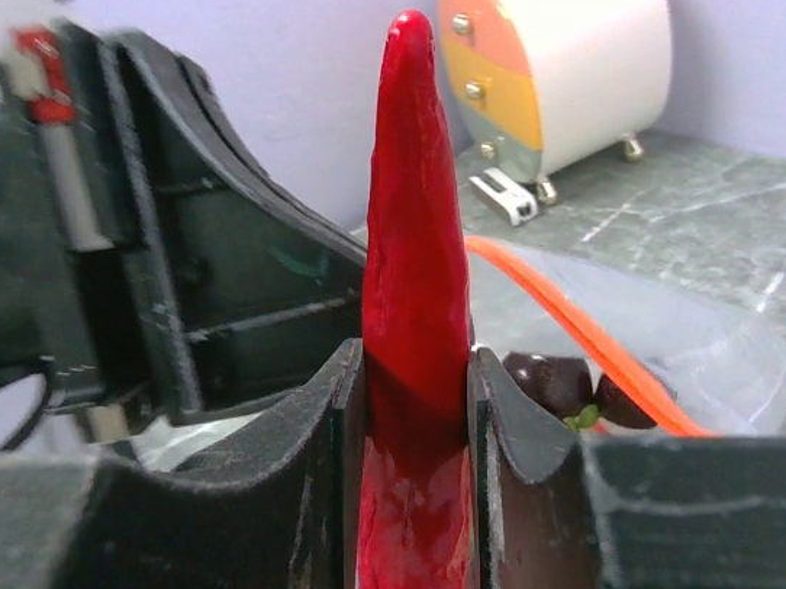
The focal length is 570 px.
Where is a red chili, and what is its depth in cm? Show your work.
Pixel: (414, 538)
Endpoints: (363, 326), (467, 326)
Span in the image = 467 − 363 = 104 px
Physical span ≈ 2.4 cm
Distance from the camera = focal length × physical span / span in the image = 570 × 2.4 / 104 = 13.2 cm
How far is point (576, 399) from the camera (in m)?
0.367
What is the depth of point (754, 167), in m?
0.631
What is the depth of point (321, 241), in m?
0.155
